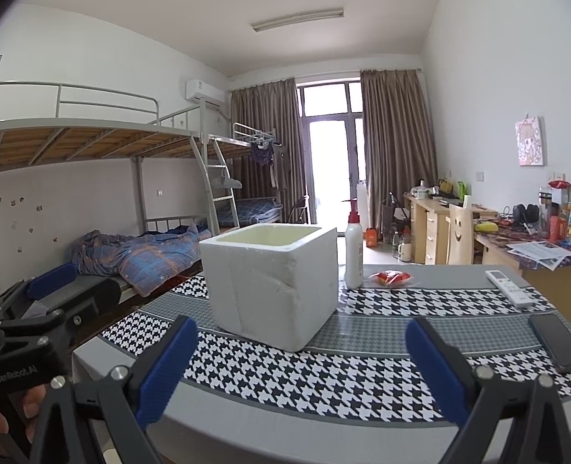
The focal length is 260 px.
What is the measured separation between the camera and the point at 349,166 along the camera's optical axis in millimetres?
4016

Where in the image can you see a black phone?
[557, 343]

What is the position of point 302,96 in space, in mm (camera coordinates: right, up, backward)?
(271, 2366, -4027)

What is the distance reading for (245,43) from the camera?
9.970 ft

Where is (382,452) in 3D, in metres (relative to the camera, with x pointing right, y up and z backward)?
(0.090, -0.213, -0.165)

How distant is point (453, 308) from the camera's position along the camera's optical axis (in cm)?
40.4

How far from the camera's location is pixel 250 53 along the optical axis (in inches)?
133.00

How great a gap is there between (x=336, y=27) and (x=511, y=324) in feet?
12.59

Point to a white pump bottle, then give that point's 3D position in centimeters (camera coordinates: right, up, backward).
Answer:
(354, 249), at (14.8, -3.7, -53.9)

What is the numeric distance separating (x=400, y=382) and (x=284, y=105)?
4.37 metres

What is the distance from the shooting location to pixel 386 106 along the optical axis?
3.45 m

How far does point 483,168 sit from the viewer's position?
1.75 metres

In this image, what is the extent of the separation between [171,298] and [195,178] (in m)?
3.30

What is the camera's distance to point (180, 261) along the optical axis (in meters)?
1.64

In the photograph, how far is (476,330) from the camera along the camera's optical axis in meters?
0.32

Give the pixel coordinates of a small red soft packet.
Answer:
(390, 277)

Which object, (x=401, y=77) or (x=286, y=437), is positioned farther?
(x=401, y=77)

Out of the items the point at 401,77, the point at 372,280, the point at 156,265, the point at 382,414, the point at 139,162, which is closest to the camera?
the point at 382,414

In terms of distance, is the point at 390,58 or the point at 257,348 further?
the point at 390,58

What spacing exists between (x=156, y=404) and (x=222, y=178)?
96.36 inches

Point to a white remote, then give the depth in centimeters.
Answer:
[509, 289], 38.1 centimeters
